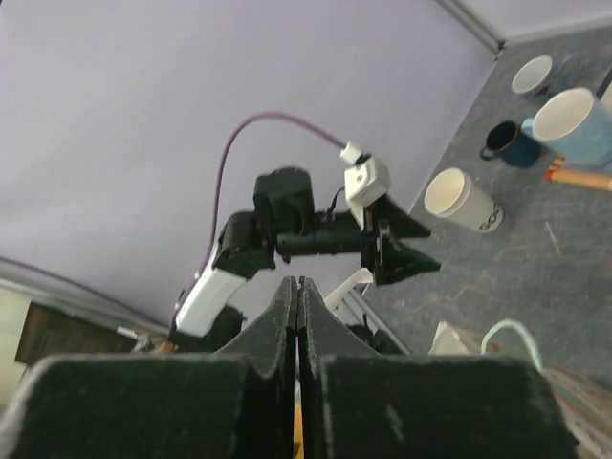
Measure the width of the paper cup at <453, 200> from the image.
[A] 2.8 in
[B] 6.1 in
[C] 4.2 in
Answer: [A]
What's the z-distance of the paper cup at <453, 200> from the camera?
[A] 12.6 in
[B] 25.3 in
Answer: [B]
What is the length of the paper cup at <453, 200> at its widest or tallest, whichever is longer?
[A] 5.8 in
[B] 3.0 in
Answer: [A]
